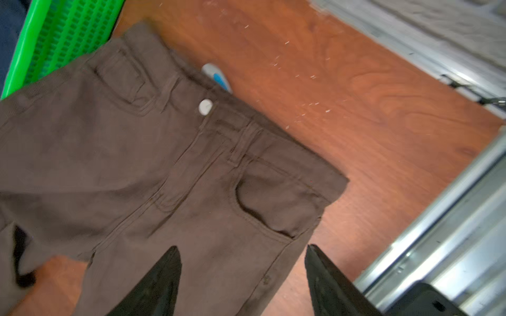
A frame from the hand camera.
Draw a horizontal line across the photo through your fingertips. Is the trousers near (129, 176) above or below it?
In the photo, the trousers near (129, 176) is above the fingertips.
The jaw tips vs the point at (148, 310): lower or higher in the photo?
In the photo, the jaw tips appear higher than the point at (148, 310).
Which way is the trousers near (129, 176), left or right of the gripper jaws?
Left!
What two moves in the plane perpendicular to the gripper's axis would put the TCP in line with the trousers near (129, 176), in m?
It's 0.170 metres to the left and 0.048 metres down in the gripper's frame.
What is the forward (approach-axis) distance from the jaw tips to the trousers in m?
I'd say 0.151 metres.
